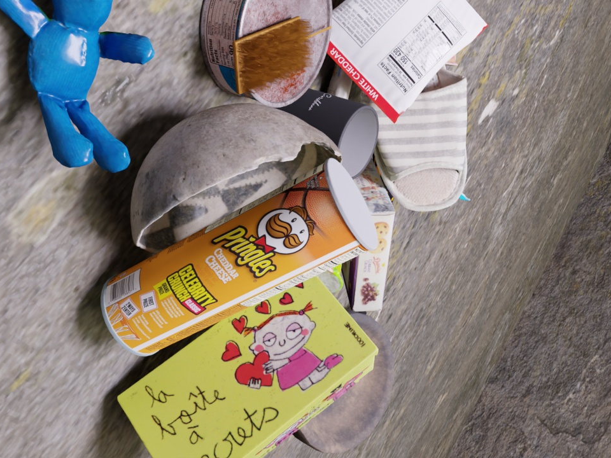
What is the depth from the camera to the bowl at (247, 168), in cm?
48.0
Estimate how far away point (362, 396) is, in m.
0.653
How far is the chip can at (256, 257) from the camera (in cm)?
46.3
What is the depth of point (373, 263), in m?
0.705
